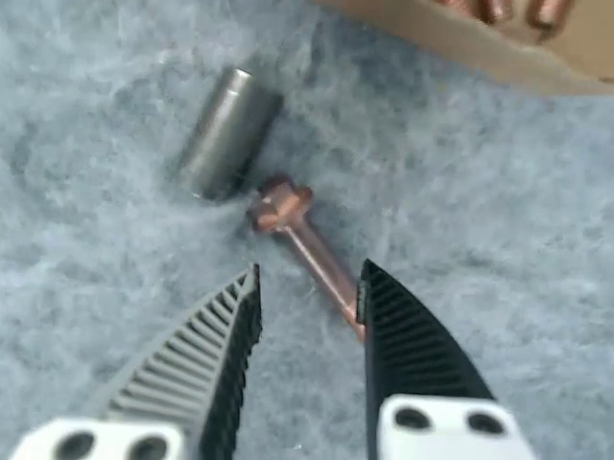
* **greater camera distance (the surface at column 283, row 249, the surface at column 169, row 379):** the surface at column 283, row 249
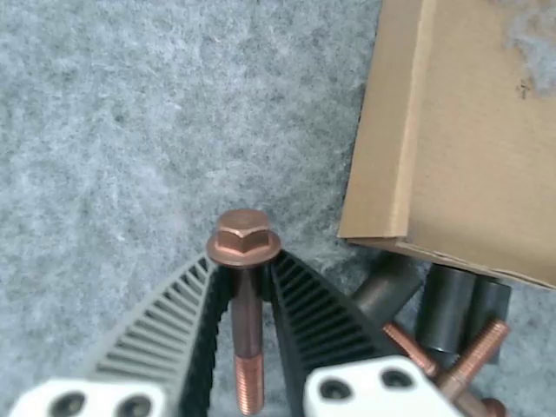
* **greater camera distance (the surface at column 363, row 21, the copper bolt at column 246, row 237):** the surface at column 363, row 21
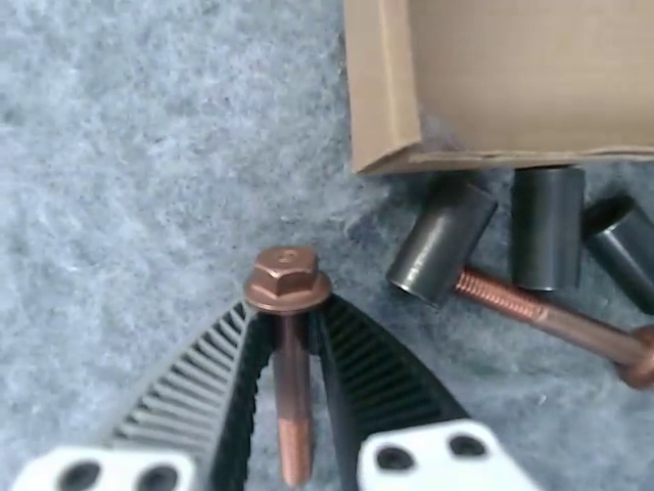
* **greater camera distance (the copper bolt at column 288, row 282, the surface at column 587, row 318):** the surface at column 587, row 318
